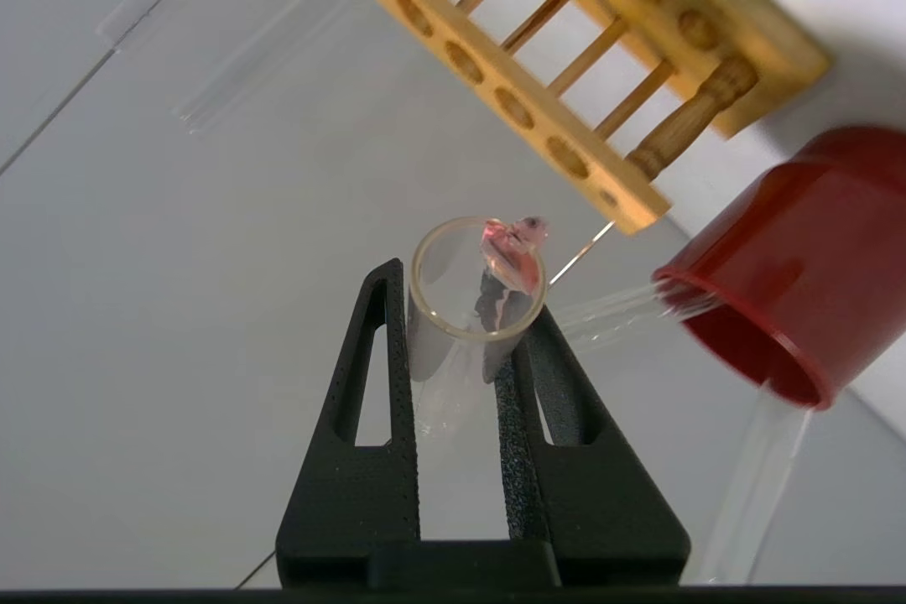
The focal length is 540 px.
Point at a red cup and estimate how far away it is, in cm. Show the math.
Location: (814, 257)
Opposite edges: (760, 178), (900, 333)
Apparent size = √((900 − 760)² + (333 − 178)²) = 209 px
Actual size ≈ 7.5 cm
Distance = focal length × actual size ÷ apparent size = 540 × 7.5 ÷ 209 = 19.4 cm
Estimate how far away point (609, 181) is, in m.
0.208
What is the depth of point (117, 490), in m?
0.447
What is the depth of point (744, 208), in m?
0.218
